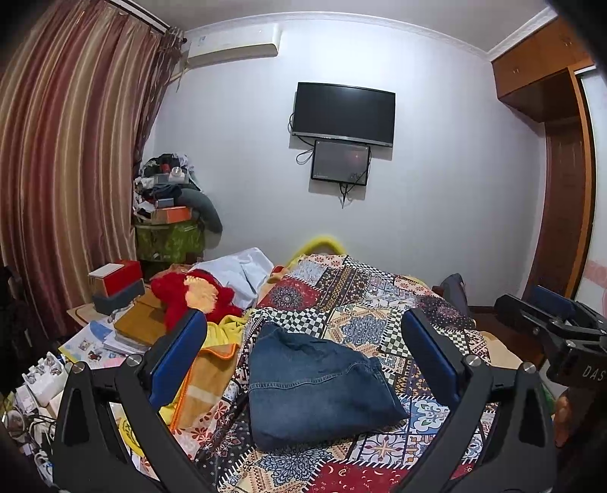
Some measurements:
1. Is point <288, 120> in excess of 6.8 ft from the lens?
No
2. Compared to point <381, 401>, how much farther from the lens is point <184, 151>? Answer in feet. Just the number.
5
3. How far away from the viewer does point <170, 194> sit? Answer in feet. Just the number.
5
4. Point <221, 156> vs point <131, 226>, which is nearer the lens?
point <131, 226>
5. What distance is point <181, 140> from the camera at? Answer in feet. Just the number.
6
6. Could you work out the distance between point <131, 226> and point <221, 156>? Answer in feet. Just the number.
3
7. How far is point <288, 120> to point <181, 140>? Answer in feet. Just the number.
3
